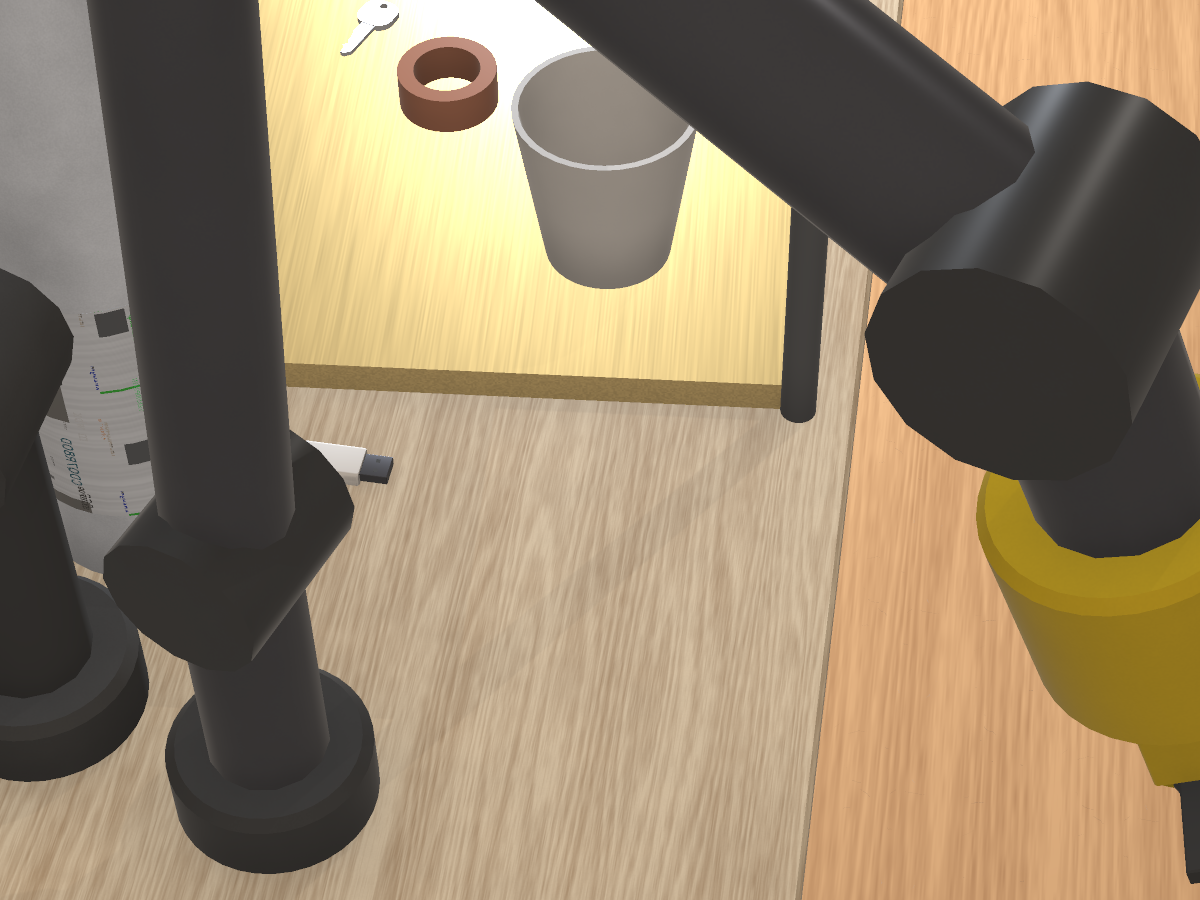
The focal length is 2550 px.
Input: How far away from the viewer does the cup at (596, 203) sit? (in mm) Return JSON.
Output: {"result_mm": 1089}
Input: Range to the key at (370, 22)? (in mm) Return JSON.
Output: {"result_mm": 1261}
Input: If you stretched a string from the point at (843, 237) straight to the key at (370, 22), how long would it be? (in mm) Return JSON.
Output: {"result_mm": 745}
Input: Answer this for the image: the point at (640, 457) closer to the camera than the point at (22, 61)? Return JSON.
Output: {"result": false}
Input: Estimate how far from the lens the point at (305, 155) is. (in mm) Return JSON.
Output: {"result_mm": 1202}
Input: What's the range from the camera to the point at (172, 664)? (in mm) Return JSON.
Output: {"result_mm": 1023}
